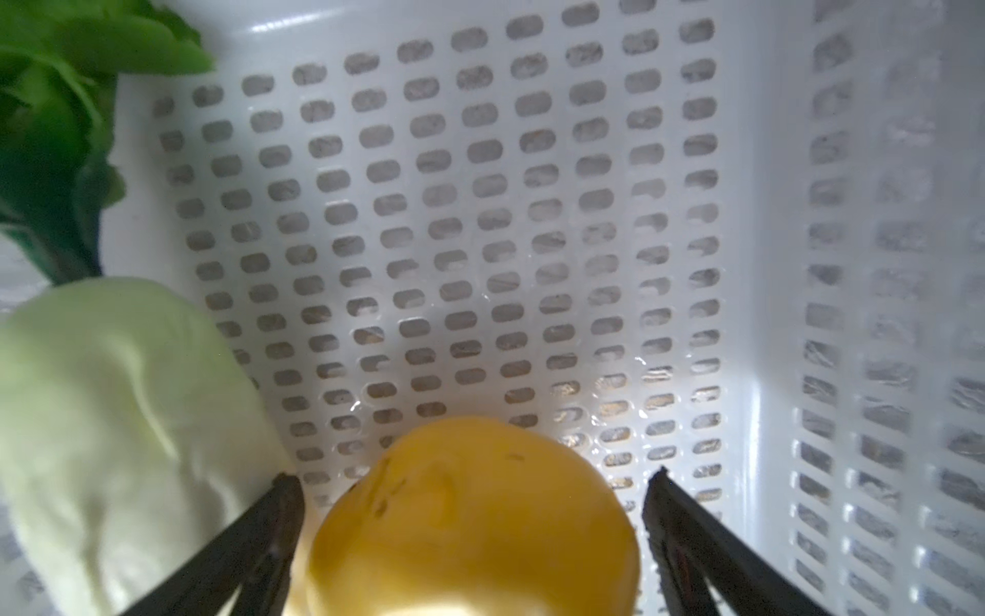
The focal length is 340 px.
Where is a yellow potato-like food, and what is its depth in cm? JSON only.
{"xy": [490, 501], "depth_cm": 7.7}
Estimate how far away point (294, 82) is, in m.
0.100
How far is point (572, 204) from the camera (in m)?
0.107
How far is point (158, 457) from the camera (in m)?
0.070
